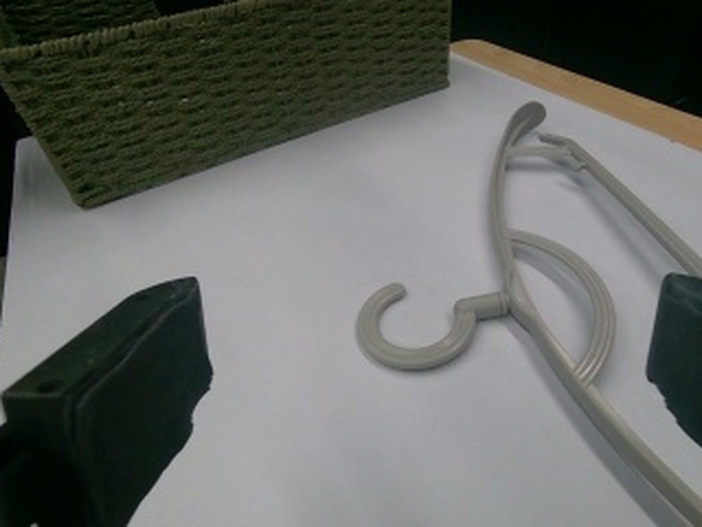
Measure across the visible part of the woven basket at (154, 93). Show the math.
Real size ≈ 30.8 cm
Edges: (16, 104), (391, 104)
Size in pixels = 391 − 16 = 375 px
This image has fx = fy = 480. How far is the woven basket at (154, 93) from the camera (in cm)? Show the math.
Distance from the camera = focal length × real size / size in pixels = 480 × 30.8 / 375 = 39.4 cm
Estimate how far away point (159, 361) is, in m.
0.075
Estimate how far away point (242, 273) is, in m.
0.310
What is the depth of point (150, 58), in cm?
35.2
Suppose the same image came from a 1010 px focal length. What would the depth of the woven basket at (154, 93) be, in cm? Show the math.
Distance from the camera = focal length × real size / size in pixels = 1010 × 30.8 / 375 = 83.0 cm
